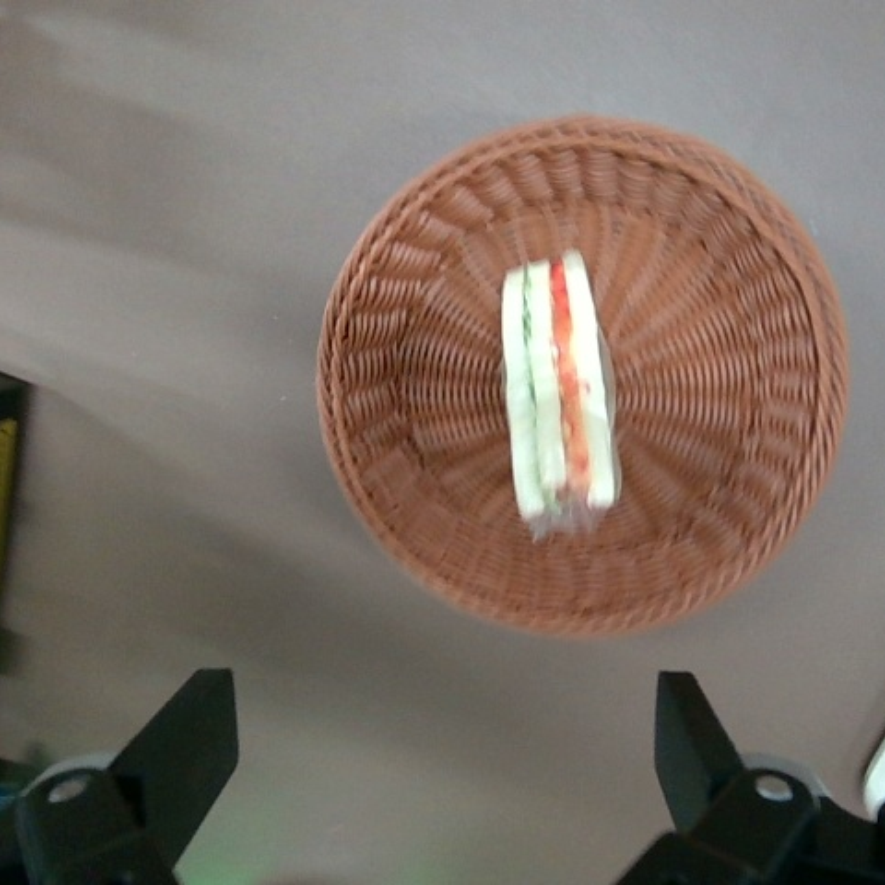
the sandwich lateral side relative to the gripper: right
the basket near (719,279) in-plane end effector correction: 13.8 centimeters right, 10.9 centimeters up
depth to the basket: 41.2 centimeters
the sandwich vert. offset from the tool axis, wrist cam: 5.0 centimeters up
gripper advance needed to reach the sandwich: 20.1 centimeters
